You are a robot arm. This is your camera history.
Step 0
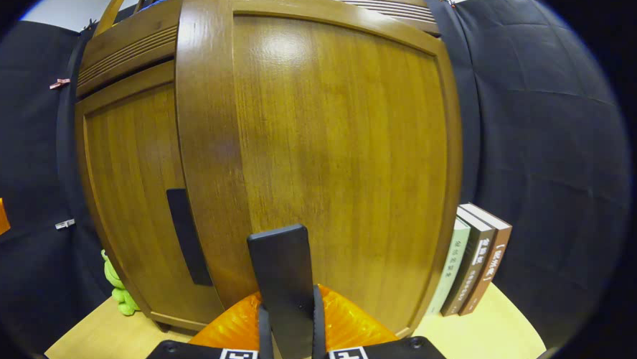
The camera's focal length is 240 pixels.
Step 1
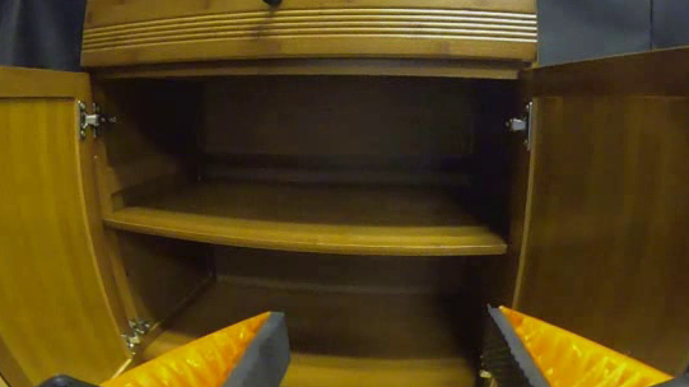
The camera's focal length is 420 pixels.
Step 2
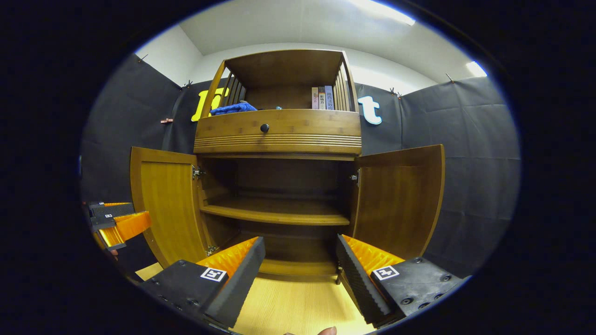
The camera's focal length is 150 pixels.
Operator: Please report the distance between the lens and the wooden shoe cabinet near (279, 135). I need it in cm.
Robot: ~41.4 centimetres
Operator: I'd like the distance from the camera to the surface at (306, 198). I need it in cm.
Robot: ~80.1 centimetres
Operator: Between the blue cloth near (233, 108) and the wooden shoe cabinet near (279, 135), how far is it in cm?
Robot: ~22.4 centimetres
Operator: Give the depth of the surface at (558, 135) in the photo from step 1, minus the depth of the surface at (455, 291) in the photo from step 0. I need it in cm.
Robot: -5.7 centimetres
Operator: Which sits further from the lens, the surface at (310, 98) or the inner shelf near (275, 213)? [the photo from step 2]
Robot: the surface at (310, 98)
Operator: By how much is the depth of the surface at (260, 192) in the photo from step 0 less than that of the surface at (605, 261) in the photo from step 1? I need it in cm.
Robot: 14.1 centimetres
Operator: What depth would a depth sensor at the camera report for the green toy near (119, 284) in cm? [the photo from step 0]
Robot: ~36.1 centimetres
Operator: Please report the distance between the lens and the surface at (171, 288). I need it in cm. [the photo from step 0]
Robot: ~28.6 centimetres
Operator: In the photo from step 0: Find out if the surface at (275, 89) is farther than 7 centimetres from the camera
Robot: yes
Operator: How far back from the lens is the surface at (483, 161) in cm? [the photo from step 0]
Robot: ~87.1 centimetres
